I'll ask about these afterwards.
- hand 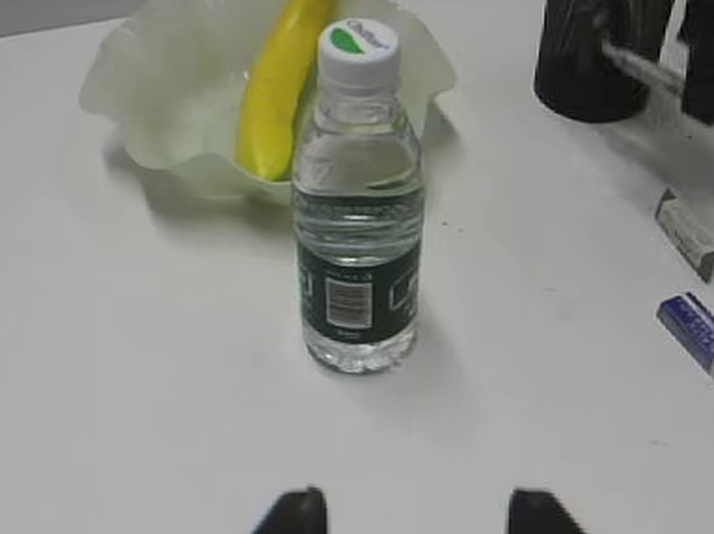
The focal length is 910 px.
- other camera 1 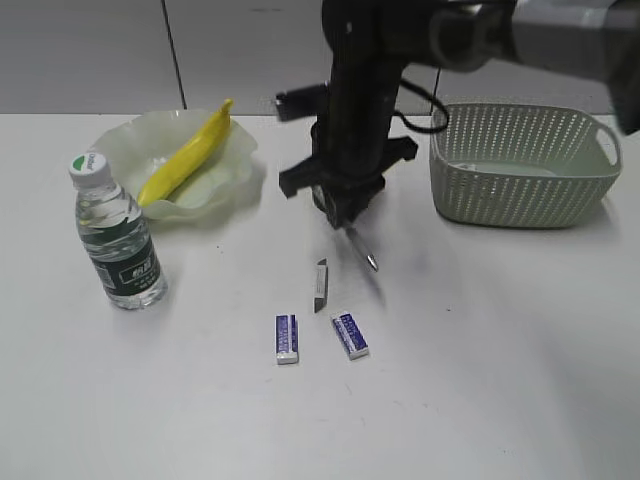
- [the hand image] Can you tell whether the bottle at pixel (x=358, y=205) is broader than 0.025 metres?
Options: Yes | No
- Yes
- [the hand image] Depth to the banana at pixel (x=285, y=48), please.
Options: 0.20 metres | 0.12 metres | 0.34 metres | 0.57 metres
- 0.57 metres
